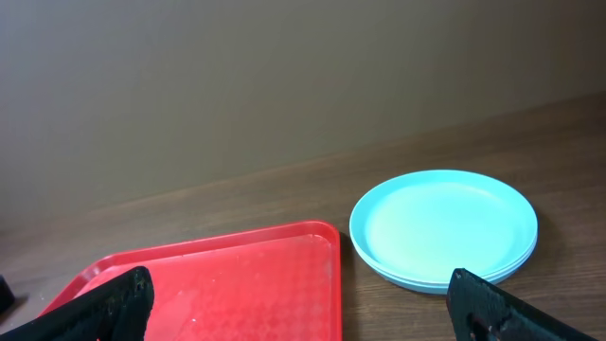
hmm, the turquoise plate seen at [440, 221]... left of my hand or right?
Right, as far as I can tell.
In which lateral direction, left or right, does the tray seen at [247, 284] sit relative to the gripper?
Left!
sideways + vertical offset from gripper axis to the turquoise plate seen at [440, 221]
Move the gripper 16.8 centimeters right and 13.9 centimeters down.
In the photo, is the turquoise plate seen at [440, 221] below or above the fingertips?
In the photo, the turquoise plate seen at [440, 221] is above the fingertips.
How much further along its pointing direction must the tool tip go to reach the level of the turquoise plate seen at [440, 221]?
Roughly 24.0 centimeters ahead of the tips.
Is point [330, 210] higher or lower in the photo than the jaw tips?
In the photo, point [330, 210] appears higher than the jaw tips.
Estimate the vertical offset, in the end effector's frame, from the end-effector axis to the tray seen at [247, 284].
Go 21.1 centimeters down.
